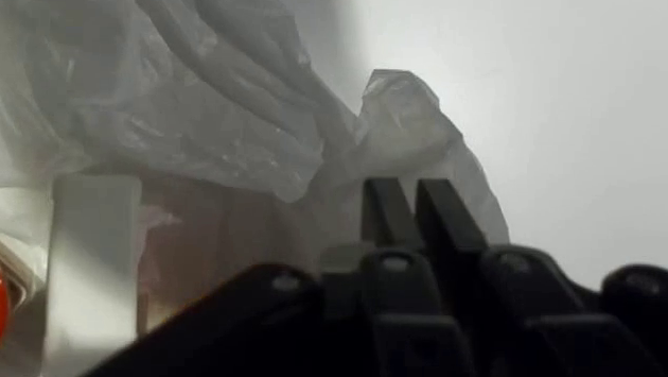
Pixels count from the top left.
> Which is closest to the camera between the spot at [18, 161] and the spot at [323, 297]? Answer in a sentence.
Of the spot at [18, 161] and the spot at [323, 297], the one in front from the camera's view is the spot at [323, 297].
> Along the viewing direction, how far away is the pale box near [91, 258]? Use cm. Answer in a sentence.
In camera coordinates, the pale box near [91, 258] has a depth of 28.9 cm.
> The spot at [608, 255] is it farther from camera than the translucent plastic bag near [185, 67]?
Yes.
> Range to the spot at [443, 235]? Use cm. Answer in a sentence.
The camera sees the spot at [443, 235] at a depth of 15.3 cm.
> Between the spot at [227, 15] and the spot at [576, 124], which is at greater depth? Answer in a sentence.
Measured from the camera, the farther of the spot at [227, 15] and the spot at [576, 124] is the spot at [576, 124].
